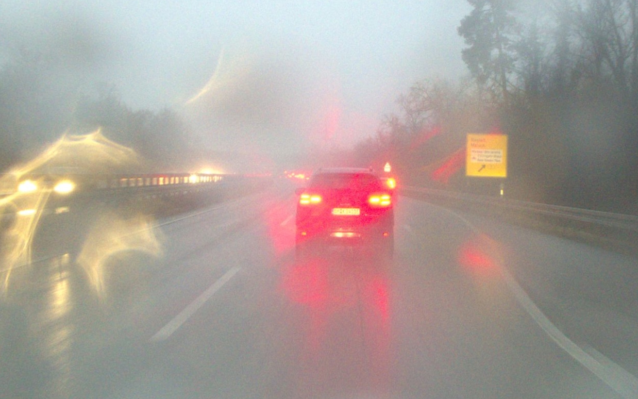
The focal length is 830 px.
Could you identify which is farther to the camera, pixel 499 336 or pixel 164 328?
pixel 499 336

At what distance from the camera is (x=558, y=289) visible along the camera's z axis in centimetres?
4379

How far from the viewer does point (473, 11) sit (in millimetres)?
43888

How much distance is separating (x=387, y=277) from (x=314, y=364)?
24.5 feet

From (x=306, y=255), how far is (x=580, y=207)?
3284 centimetres

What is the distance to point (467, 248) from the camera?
44.9m

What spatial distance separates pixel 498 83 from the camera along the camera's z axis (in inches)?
1743

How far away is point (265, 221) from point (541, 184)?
32.6 meters

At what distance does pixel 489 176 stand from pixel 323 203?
31957mm

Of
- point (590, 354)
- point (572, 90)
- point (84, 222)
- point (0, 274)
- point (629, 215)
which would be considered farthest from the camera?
point (572, 90)

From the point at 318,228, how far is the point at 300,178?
0.88 meters

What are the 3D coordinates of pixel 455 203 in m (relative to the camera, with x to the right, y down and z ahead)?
(7.43, 0.24, 44.99)

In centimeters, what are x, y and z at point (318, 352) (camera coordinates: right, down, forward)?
(0, 124, 715)

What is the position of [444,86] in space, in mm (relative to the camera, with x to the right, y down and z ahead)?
(6826, -5837, 44777)

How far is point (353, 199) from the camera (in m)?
14.0

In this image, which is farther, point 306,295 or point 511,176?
point 511,176

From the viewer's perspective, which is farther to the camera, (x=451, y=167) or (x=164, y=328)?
(x=451, y=167)

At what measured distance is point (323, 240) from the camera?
14.2 metres

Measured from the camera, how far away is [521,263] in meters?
44.3

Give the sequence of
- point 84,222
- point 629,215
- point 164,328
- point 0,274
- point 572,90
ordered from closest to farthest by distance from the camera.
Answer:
point 164,328
point 0,274
point 84,222
point 629,215
point 572,90

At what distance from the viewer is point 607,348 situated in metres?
7.27

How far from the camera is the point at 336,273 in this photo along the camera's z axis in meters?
14.0

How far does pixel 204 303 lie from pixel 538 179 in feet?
120
